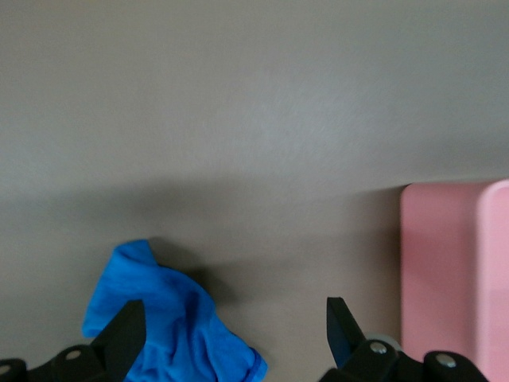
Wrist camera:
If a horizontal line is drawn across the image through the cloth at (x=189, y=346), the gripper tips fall above it.
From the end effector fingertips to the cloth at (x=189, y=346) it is 0.093 m.
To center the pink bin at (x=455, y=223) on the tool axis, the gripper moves 0.135 m to the right and 0.037 m up.
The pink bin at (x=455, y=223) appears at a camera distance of 0.190 m.
